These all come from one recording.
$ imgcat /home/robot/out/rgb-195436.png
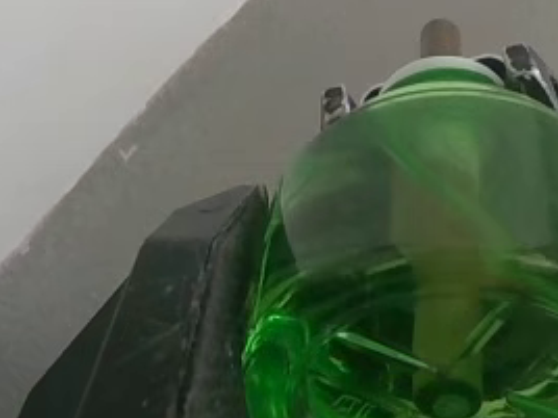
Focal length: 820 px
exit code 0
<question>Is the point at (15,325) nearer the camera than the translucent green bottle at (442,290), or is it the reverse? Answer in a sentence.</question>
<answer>From the camera's viewpoint, the closer of the point at (15,325) and the translucent green bottle at (442,290) is the translucent green bottle at (442,290).</answer>
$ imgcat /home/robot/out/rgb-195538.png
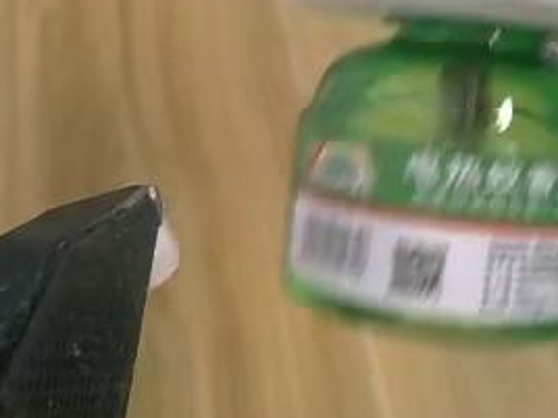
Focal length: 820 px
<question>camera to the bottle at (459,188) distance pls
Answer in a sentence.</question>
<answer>The range from the camera to the bottle at (459,188) is 0.088 metres.</answer>
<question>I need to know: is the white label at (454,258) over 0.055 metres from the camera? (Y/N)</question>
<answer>Y.</answer>
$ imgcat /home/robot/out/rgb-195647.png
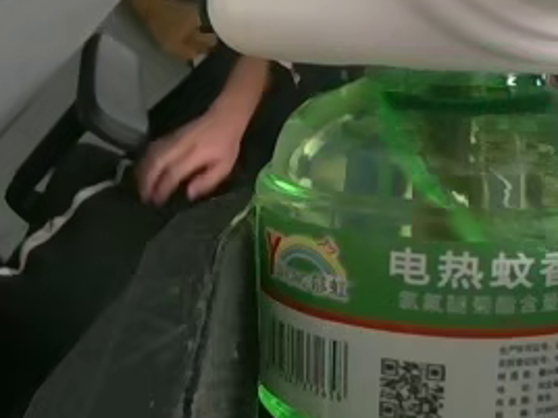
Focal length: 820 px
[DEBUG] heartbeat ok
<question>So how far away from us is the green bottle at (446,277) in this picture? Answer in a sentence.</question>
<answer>The z-distance from the camera to the green bottle at (446,277) is 0.078 metres.</answer>
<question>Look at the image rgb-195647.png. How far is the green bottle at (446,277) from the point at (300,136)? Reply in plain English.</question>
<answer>Straight-line distance, the green bottle at (446,277) to the point at (300,136): 0.023 metres.</answer>
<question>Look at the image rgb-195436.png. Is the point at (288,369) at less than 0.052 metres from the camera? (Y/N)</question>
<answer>N.</answer>
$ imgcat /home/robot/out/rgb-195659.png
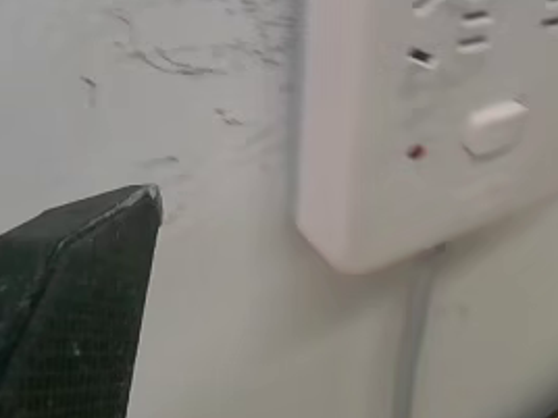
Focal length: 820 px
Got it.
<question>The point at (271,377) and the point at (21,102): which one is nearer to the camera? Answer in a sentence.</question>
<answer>Checking the point at (271,377) against the point at (21,102), the one with less depth is the point at (21,102).</answer>
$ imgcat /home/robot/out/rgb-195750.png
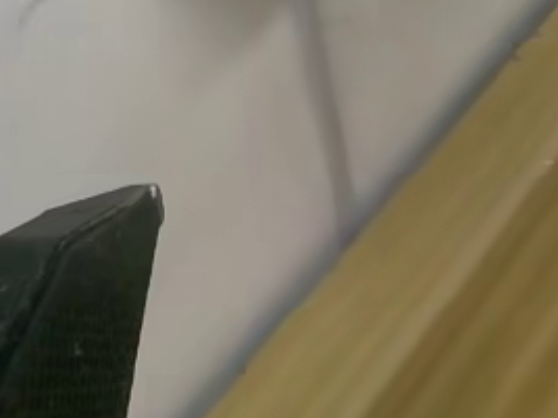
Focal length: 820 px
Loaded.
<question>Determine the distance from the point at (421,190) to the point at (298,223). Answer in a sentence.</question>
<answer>Going straight from the point at (421,190) to the point at (298,223) covers 0.066 metres.</answer>
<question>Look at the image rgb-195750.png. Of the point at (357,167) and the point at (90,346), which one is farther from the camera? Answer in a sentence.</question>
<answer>Between the point at (357,167) and the point at (90,346), the one that lies farther from the camera is the point at (357,167).</answer>
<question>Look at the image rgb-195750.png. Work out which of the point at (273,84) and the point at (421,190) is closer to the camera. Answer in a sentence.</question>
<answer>Between the point at (273,84) and the point at (421,190), the one closer to the camera is the point at (273,84).</answer>
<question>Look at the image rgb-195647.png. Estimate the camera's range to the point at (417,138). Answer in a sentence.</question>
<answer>The range from the camera to the point at (417,138) is 0.081 metres.</answer>
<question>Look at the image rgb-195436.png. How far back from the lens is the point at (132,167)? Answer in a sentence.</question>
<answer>The camera is separated from the point at (132,167) by 0.700 metres.</answer>
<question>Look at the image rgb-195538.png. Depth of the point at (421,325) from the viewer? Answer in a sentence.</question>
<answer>The distance from the camera to the point at (421,325) is 0.092 metres.</answer>
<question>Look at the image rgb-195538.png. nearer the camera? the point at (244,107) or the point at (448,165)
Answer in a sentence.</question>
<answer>From the camera's viewpoint, the closer of the point at (244,107) and the point at (448,165) is the point at (448,165).</answer>
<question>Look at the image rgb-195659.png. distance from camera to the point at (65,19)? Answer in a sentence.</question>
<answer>Along the camera's viewing axis, the point at (65,19) is 0.148 metres out.</answer>
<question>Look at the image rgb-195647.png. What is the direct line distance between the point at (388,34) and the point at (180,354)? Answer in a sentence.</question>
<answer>A straight line from the point at (388,34) to the point at (180,354) would be 0.035 metres long.</answer>
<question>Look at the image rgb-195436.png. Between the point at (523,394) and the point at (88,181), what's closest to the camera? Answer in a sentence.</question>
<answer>The nearer to the camera, of the point at (523,394) and the point at (88,181), is the point at (523,394).</answer>
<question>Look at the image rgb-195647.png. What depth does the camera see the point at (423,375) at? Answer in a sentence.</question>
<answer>The camera sees the point at (423,375) at a depth of 0.080 metres.</answer>
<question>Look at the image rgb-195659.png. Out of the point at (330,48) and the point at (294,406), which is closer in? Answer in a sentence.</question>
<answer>Measured from the camera, the closer of the point at (330,48) and the point at (294,406) is the point at (330,48).</answer>
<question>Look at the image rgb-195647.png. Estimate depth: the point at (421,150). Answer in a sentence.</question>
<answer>The point at (421,150) lies at roughly 0.081 metres from the camera.</answer>
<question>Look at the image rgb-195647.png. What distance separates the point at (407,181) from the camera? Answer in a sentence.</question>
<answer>From the lens, the point at (407,181) is about 0.080 metres away.</answer>
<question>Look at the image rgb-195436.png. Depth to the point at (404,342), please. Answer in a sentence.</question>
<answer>The point at (404,342) has a depth from the camera of 0.084 metres.</answer>
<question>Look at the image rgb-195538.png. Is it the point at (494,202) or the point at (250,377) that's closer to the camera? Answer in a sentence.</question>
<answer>The point at (494,202) and the point at (250,377) differ in depth, and the closer of them is the point at (494,202).</answer>
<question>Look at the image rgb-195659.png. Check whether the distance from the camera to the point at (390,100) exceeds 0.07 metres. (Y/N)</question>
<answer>Y.</answer>
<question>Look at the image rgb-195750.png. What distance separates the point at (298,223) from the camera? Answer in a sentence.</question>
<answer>The point at (298,223) has a depth from the camera of 0.352 metres.</answer>
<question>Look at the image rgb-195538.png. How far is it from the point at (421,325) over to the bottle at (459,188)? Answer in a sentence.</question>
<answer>The actual distance between the point at (421,325) and the bottle at (459,188) is close to 0.016 metres.</answer>
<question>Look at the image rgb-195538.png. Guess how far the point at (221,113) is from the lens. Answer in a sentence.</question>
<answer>From where the picture was taken, the point at (221,113) is about 0.334 metres away.</answer>
